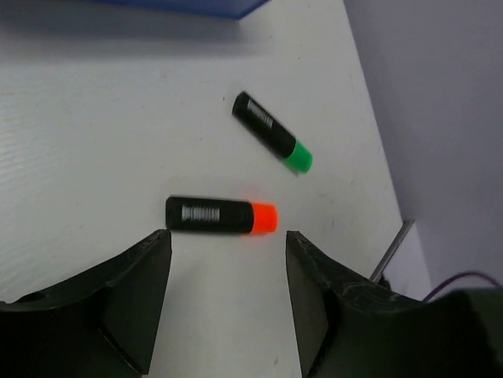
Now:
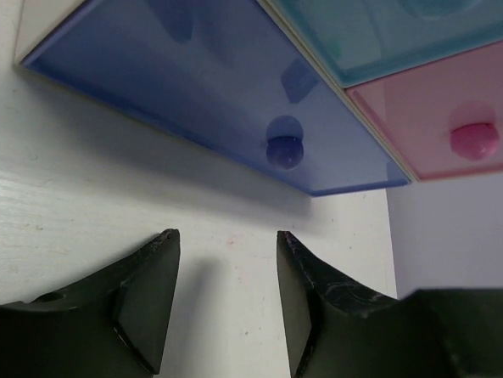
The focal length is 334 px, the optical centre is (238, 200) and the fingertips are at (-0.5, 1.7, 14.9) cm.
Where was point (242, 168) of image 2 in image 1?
[156, 13]
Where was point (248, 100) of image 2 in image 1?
out of view
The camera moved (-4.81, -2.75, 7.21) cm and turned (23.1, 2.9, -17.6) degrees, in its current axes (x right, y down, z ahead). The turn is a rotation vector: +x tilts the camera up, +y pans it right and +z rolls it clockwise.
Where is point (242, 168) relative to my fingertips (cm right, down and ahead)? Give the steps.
Match in image 1: (156, 13)
Lens distortion: small
Without the rotation = (156, 13) rotated by (-23.1, -2.9, 17.6) degrees = (184, 146)
Disparity in x = 184 − 242 = -58 px
Pixels from centre = 184 − 238 = -54 px
Depth = (focal length × move right − pixels from centre × move ahead) ÷ disparity = (334 × (-4.81) − (-54) × 7.21) ÷ (-58) = (-1606.54 − (-389.34)) ÷ (-58) = -1217.2 ÷ (-58) = 21.0 cm
Right of the camera = (x − centre x) × depth ÷ focal length = (242 − 238) × 21.0 ÷ 334 = 0.3 cm
Down from the camera = (y − centre y) × depth ÷ focal length = (168 − 200) × 21.0 ÷ 334 = -2.0 cm
Offset = (right, down, depth) − fingertips = (0.3, -2.0, 21.0) − (-0.5, 1.7, 14.9) = (0.8, -3.7, 6.1) cm
Between the fingers? no
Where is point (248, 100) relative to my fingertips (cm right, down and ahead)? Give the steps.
Match in image 1: out of view, so can't triangulate
Depth by eye ≈ 13.0 cm
Right of the camera = (x − centre x) × depth ÷ focal length = (248 − 238) × 13.0 ÷ 334 = 0.4 cm
Down from the camera = (y − centre y) × depth ÷ focal length = (100 − 200) × 13.0 ÷ 334 = -3.9 cm
Offset = (right, down, depth) − fingertips = (0.4, -3.9, 13.0) − (-0.5, 1.7, 14.9) = (0.9, -5.6, -1.9) cm
Between the fingers? no
